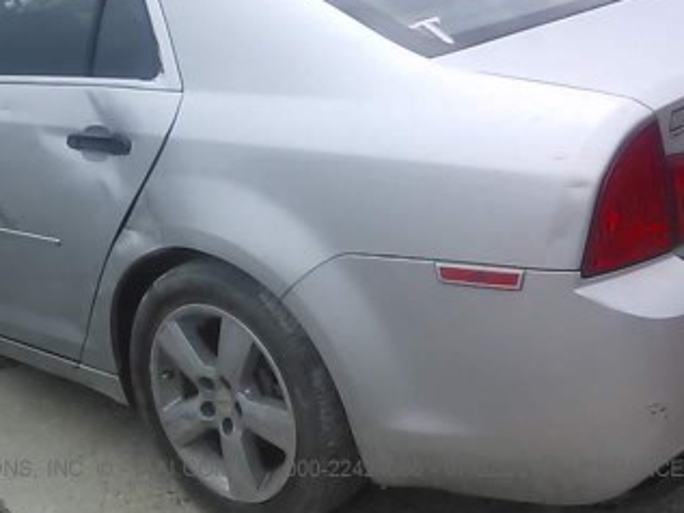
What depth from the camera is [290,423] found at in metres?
2.57

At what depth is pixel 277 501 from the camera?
2693 millimetres

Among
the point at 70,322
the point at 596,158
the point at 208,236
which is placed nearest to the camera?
the point at 596,158

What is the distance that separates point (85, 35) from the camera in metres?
2.96

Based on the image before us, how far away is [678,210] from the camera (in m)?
2.26

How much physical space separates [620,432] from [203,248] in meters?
0.98

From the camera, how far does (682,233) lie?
229 cm

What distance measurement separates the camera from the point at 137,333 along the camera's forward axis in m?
2.83

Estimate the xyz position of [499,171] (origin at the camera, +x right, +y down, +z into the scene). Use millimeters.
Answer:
(298, -162, 2179)

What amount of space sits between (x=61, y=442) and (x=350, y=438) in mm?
1122

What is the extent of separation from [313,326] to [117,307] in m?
0.68

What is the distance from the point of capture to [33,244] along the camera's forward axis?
3003 millimetres

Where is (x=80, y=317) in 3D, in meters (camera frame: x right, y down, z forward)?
(-0.69, 0.16, 2.98)

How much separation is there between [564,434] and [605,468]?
4.6 inches

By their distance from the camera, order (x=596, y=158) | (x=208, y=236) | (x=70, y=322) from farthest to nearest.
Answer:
1. (x=70, y=322)
2. (x=208, y=236)
3. (x=596, y=158)

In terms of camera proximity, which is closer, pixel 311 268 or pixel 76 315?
pixel 311 268

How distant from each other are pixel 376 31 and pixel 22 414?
1.71 meters

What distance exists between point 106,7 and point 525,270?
1407 mm

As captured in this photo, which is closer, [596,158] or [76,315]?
[596,158]

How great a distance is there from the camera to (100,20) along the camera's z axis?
2940 millimetres

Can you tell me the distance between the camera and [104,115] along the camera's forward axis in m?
2.81

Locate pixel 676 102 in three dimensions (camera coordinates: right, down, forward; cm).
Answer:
(65, -30, 224)
